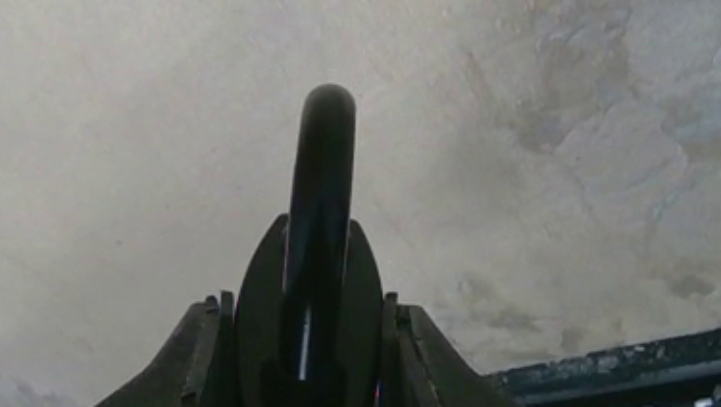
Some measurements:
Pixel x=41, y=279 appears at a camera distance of 40.9cm.
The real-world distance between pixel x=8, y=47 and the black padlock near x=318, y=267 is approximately 20.2cm.
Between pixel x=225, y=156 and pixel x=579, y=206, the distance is 11.9cm.
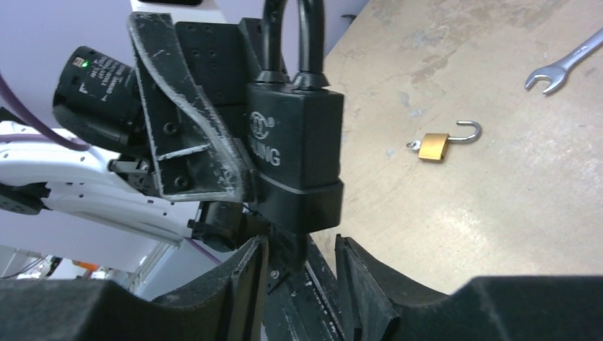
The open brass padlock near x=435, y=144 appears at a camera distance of 39.5cm.
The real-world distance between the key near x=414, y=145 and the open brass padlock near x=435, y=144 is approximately 4.0cm.
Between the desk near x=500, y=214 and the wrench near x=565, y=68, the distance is 17.4cm.
